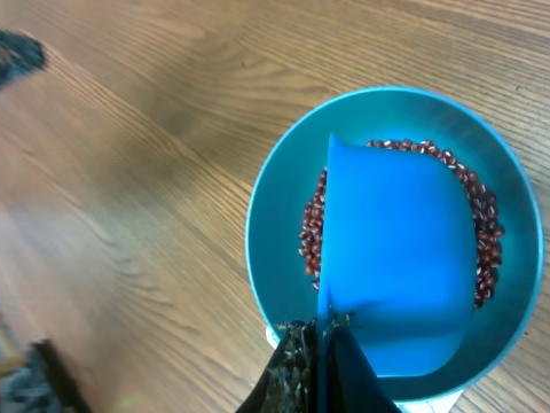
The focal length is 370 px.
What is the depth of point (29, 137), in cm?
60.3
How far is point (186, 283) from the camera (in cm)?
40.6
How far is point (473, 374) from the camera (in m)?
0.169
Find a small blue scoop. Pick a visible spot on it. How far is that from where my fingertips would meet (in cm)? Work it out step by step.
Where the fingertips would meet: pixel (327, 341), depth ≈ 9.5 cm
Small blue scoop: pixel (398, 252), depth ≈ 10.0 cm
Ahead = object depth − fingertip depth = 10.0 − 9.5 = 0.5 cm
Right of the fingertips ≈ 1.9 cm
Down from the fingertips ≈ -2.2 cm
Distance = √(ahead² + right² + down²) = √(0.5² + 1.9² + (-2.2)²) = 2.9 cm
